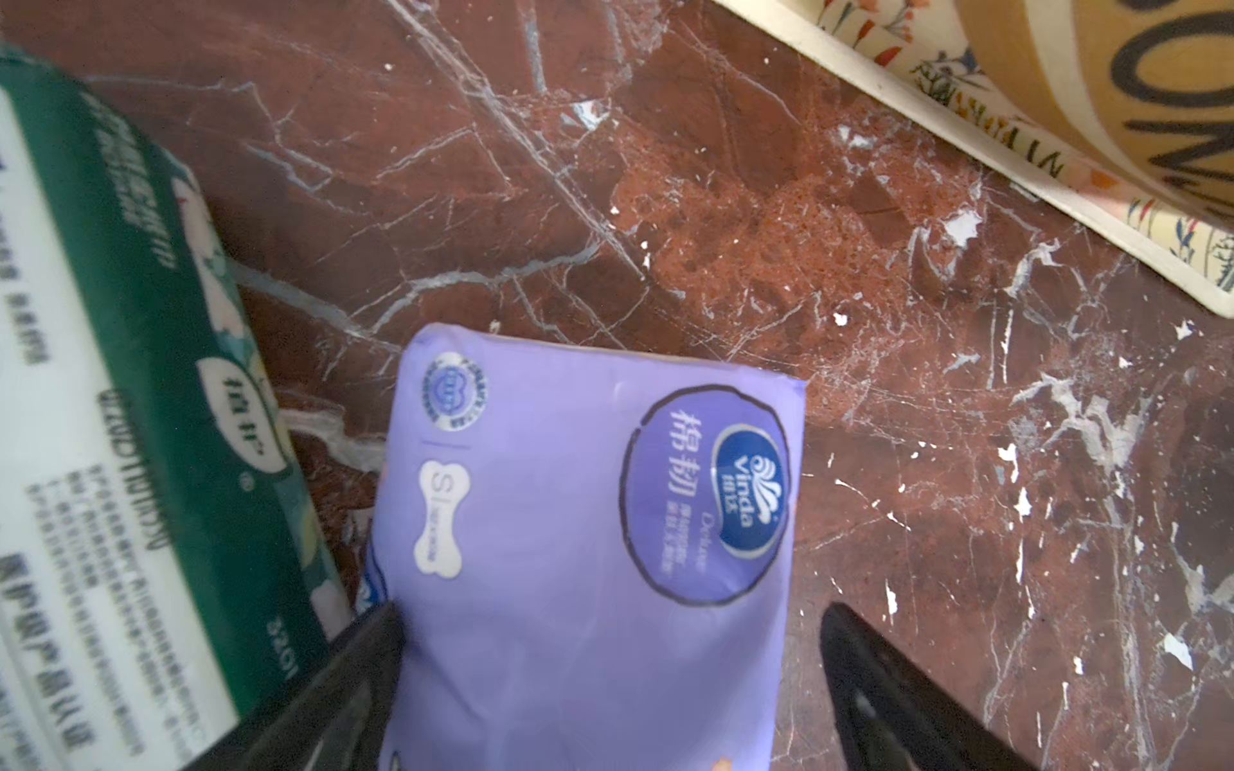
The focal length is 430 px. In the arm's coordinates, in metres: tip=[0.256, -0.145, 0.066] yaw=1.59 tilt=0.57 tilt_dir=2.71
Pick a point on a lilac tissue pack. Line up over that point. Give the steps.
Lilac tissue pack: at (587, 507)
Going straight down, the gripper lands at: (614, 628)
Error right in the image ~ -0.007 m
Error up in the image ~ 0.026 m
Image right, in the arm's axes = (cos(yaw), sin(yaw)) = (cos(1.59), sin(1.59)) = (-0.019, 1.000)
Image up, in the arm's axes = (-sin(yaw), cos(yaw)) = (-1.000, -0.019)
Move = error right * image right + error up * image up = -0.007 * (-0.019, 1.000) + 0.026 * (-1.000, -0.019) = (-0.026, -0.007) m
Target = tip + move = (0.256, -0.145) + (-0.026, -0.007) = (0.230, -0.152) m
Length of the move = sqrt((-0.026)**2 + (-0.007)**2) = 0.027 m
Lined up to begin with (within 0.02 m)? 0.027 >= 0.02, so no
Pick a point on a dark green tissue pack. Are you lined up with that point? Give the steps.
Dark green tissue pack: at (134, 374)
Going straight down, the gripper lands at: (614, 628)
Error right in the image ~ -0.090 m
Error up in the image ~ 0.052 m
Image right, in the arm's axes = (cos(yaw), sin(yaw)) = (cos(1.59), sin(1.59)) = (-0.019, 1.000)
Image up, in the arm's axes = (-sin(yaw), cos(yaw)) = (-1.000, -0.019)
Move = error right * image right + error up * image up = -0.090 * (-0.019, 1.000) + 0.052 * (-1.000, -0.019) = (-0.050, -0.091) m
Target = tip + move = (0.256, -0.145) + (-0.050, -0.091) = (0.206, -0.236) m
Length of the move = sqrt((-0.050)**2 + (-0.091)**2) = 0.104 m
Lined up (within 0.02 m)? 0.104 >= 0.02, so no
